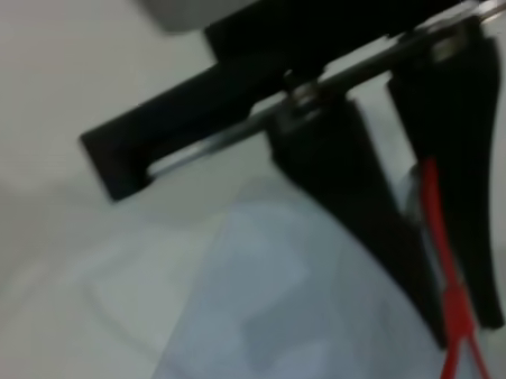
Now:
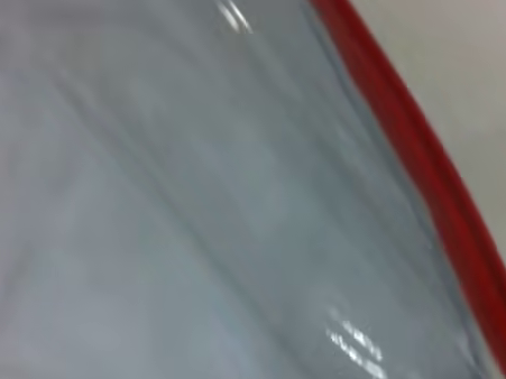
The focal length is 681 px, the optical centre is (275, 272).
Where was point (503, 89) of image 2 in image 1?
out of view
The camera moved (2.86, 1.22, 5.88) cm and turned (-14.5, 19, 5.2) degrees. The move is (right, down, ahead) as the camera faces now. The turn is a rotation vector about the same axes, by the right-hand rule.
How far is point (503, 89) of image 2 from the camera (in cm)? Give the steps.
Same point in image 1: out of view, so can't triangulate
Depth ≈ 27.6 cm
